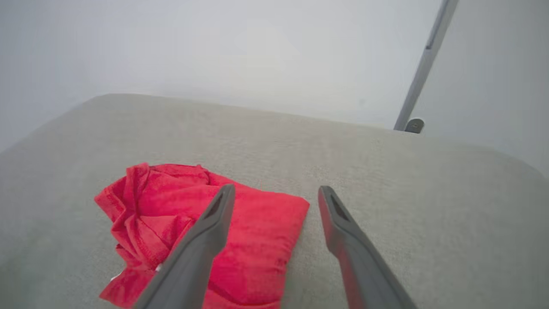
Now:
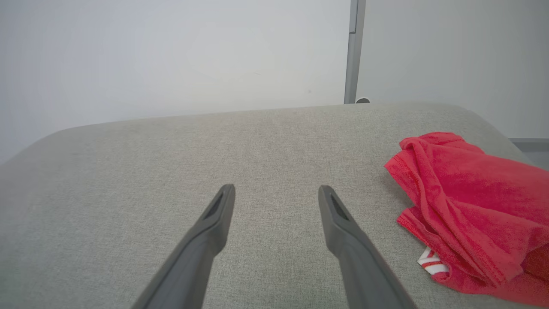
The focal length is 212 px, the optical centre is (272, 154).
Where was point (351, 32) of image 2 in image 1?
[426, 47]
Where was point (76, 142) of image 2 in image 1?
[122, 114]
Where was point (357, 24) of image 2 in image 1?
[434, 40]
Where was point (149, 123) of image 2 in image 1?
[193, 110]
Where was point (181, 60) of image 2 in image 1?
[233, 44]
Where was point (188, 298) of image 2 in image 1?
on the gripper
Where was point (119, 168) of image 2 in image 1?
[162, 160]
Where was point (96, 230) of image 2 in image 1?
hidden
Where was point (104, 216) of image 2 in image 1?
hidden
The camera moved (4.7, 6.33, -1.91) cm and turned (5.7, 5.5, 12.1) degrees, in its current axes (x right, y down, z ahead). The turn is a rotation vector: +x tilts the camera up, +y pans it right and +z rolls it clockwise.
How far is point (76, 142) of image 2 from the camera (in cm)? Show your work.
Match in image 1: (122, 114)
Lens distortion: too large to triangulate
Depth by eye ≈ 47.7 cm
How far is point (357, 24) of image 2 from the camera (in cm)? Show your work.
Match in image 1: (434, 40)
Lens distortion: too large to triangulate
Depth by eye ≈ 56.4 cm
